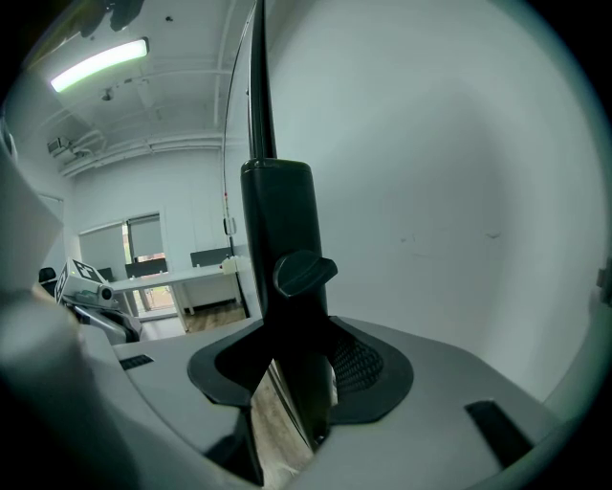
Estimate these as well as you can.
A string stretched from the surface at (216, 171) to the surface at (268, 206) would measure 2.7 metres.
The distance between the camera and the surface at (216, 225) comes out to 2.1 metres.
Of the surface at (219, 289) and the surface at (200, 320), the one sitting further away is the surface at (219, 289).
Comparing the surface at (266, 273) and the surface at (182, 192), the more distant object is the surface at (182, 192).
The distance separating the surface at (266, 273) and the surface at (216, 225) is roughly 2.5 metres.
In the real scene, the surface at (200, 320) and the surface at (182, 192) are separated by 2.0 metres, point to point.
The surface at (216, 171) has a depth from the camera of 2.0 metres.
